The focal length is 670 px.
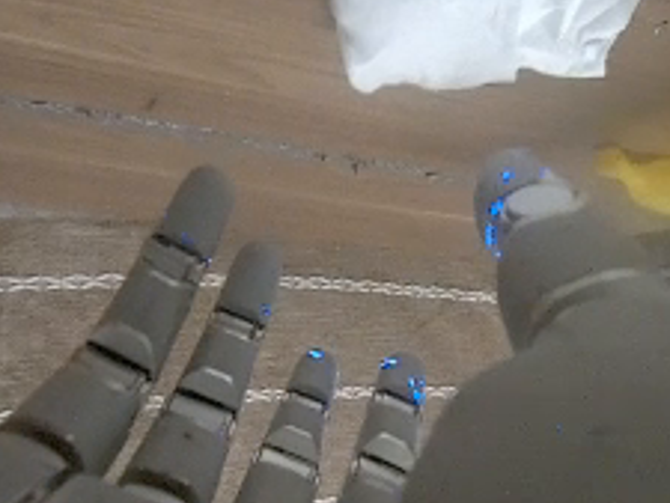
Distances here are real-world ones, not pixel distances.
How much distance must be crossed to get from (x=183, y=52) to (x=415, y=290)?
0.474 metres

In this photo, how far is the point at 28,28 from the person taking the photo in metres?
0.272

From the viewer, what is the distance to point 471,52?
0.265m

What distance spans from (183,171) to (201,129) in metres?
0.083

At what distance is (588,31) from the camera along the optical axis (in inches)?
9.57

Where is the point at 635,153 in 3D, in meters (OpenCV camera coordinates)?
(0.175, -0.050, 0.407)

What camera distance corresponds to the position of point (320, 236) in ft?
2.179

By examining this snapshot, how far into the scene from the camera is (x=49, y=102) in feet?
1.148

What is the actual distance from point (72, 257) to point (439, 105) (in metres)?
0.380

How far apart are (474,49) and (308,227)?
0.374 meters

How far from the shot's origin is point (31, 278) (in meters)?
0.573

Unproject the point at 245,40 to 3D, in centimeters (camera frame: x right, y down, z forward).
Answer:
(-3.6, -7.6, 28.1)

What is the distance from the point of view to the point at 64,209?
573mm

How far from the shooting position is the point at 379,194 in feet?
1.702

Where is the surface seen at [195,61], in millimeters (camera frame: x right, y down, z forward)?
(-61, -73, 300)

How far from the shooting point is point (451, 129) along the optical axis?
1.240 ft
